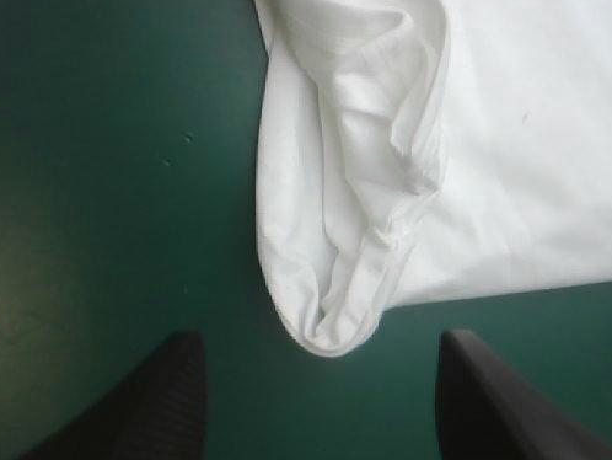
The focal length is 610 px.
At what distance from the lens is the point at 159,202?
25.7 cm

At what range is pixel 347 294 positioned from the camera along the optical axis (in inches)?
9.39

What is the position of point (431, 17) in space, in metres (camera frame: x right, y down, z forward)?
(0.045, -0.075, 0.213)

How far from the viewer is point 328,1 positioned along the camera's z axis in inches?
8.47

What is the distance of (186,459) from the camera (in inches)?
4.17

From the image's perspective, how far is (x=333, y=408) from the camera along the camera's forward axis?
271 millimetres

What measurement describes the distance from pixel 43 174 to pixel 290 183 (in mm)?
101

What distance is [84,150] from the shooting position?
0.253m

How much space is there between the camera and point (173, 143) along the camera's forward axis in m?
0.256

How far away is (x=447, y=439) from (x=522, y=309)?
179mm

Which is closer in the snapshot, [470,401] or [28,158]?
[470,401]

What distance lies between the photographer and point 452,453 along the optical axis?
4.28 inches

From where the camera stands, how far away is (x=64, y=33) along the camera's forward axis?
0.249m

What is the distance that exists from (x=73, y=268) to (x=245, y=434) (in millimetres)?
102

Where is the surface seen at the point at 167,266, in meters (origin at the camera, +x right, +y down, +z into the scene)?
(-0.058, 0.015, 0.260)

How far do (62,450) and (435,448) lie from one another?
230mm

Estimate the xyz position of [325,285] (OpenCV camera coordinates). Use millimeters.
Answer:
(8, 24, 256)

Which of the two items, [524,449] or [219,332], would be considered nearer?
[524,449]

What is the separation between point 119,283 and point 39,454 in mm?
187

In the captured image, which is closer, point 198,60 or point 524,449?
point 524,449

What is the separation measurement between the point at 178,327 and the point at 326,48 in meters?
0.131
